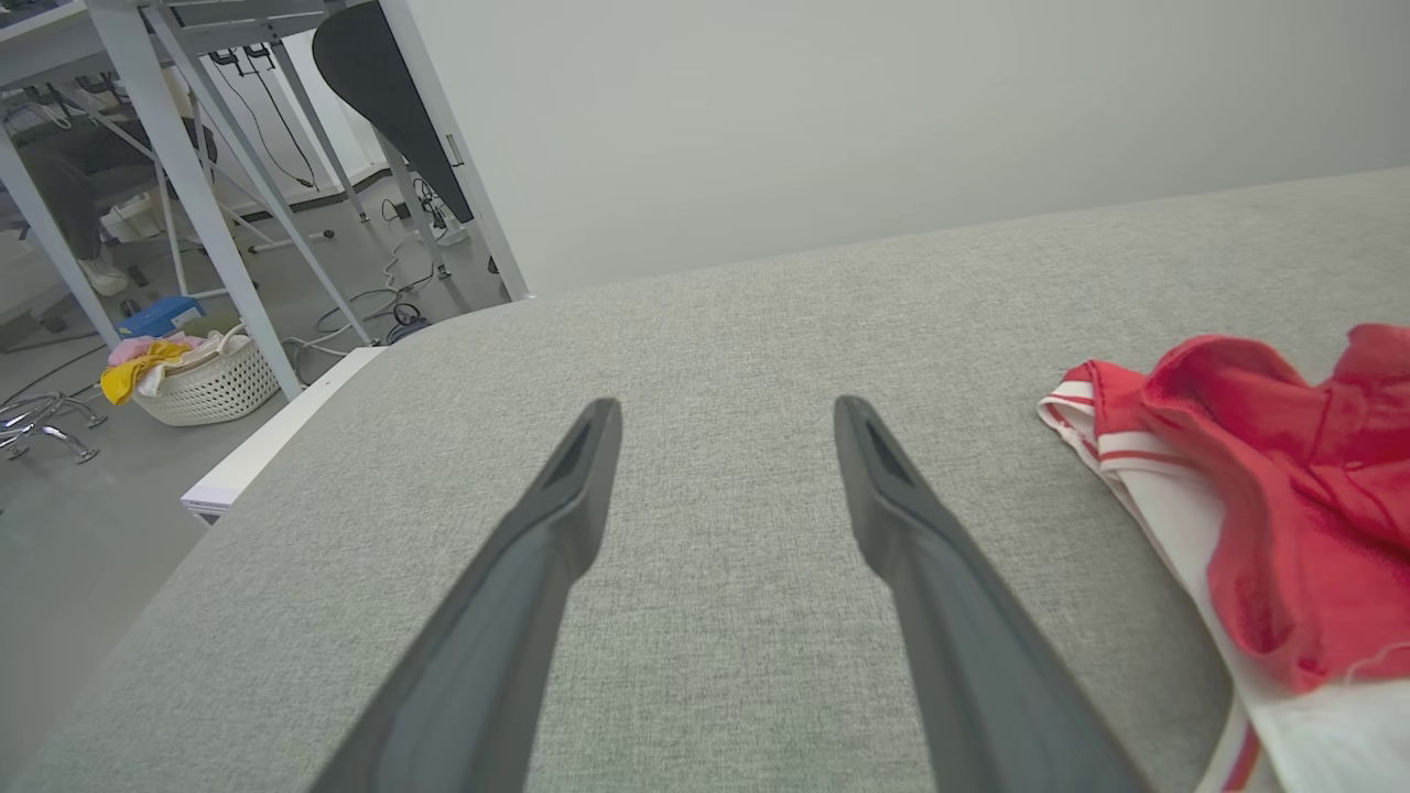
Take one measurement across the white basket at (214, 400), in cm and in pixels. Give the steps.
Real span ~ 13.4 cm
Opposite edges: (191, 366), (227, 420)
Apparent span = sqrt((227 - 191)**2 + (420 - 366)**2) = 65 px
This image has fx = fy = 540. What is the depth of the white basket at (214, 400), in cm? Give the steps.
Distance from the camera = focal length * real span / apparent span = 540 * 13.4 / 65 = 111.3 cm
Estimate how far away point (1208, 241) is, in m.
0.315
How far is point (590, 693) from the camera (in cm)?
18.1
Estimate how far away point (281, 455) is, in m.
0.372
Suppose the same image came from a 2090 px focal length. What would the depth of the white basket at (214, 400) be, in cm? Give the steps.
Distance from the camera = focal length * real span / apparent span = 2090 * 13.4 / 65 = 430.9 cm
